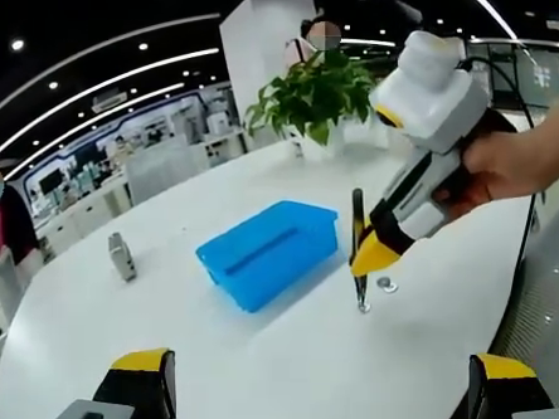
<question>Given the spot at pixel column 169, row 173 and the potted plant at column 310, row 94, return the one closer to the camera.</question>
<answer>The potted plant at column 310, row 94.</answer>
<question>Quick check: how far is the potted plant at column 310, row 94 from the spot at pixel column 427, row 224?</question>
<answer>54.8 cm.</answer>
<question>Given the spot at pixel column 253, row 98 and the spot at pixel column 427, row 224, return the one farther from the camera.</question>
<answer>The spot at pixel column 253, row 98.</answer>
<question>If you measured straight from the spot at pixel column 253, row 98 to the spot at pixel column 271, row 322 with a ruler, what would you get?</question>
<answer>345.0 cm.</answer>
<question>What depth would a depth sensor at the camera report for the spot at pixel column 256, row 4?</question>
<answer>253.2 cm.</answer>
